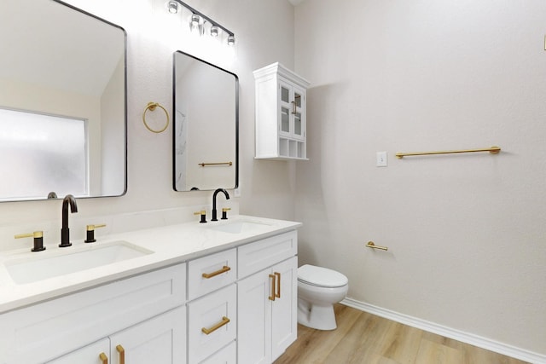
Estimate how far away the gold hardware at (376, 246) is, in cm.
212.6
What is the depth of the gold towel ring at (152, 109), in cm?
144.2
